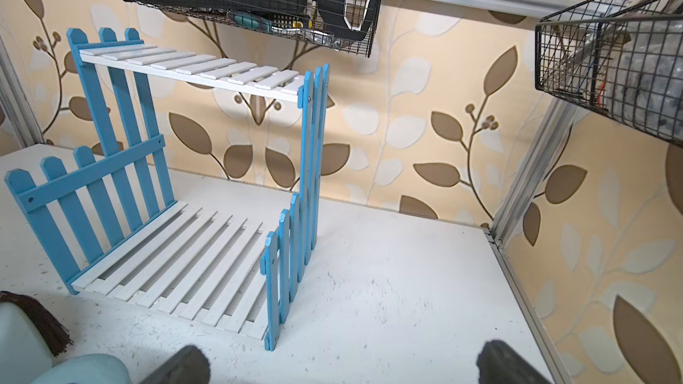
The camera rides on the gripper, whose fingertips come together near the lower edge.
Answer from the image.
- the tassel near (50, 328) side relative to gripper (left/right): Left
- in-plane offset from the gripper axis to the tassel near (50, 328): 316 mm to the left / 163 mm down
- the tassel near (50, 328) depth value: 305 mm
